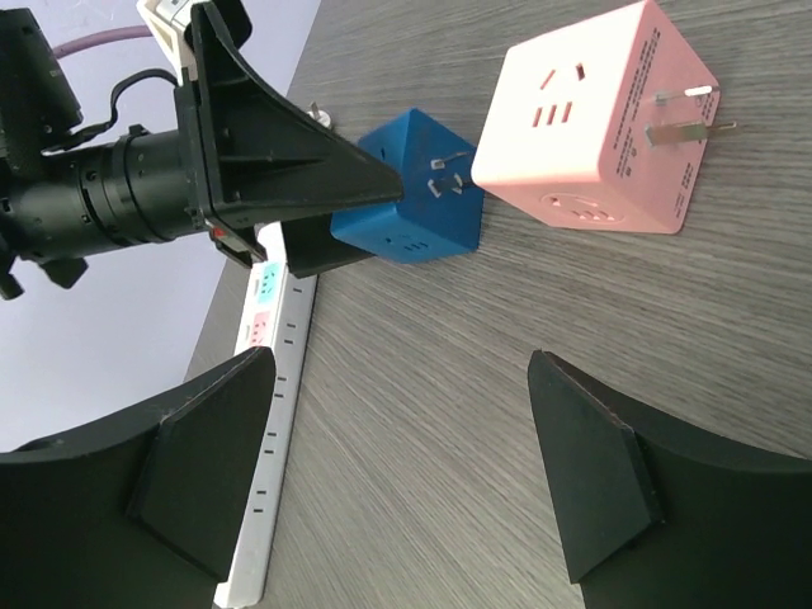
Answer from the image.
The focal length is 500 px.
Figure out whether the plug at pixel (599, 126) lies left or right of the hand.
1) left
2) right
Answer: 2
Verify: TCP axis passes within 23 mm of the blue plastic cube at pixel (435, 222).
1) Yes
2) No
Answer: 2
How far does the camera sit from the plug at pixel (599, 126)?
1) 152 mm
2) 73 mm
3) 106 mm
4) 51 mm
Answer: 1
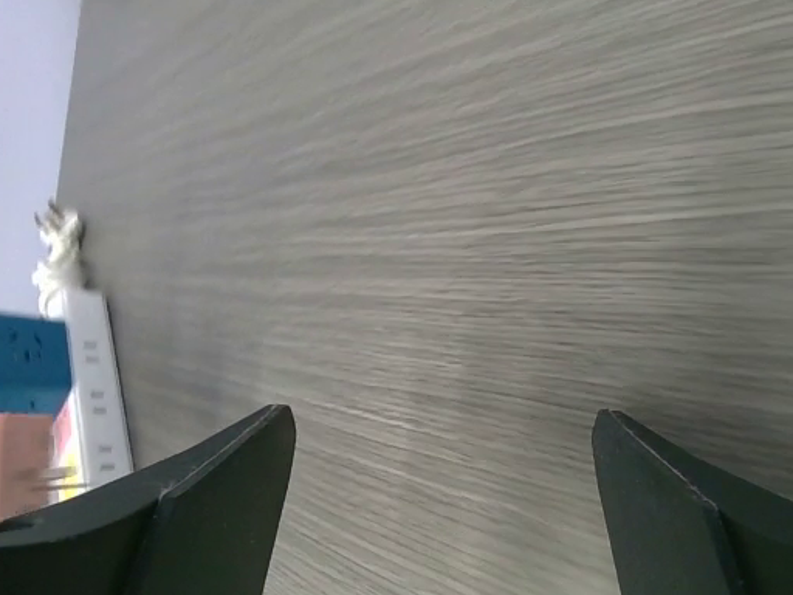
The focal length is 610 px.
Figure out whether the blue plastic cube lies left or right of the hand.
1) left
2) right
Answer: 1
How far does the camera sit from the blue plastic cube?
1) 222 mm
2) 378 mm
Answer: 2
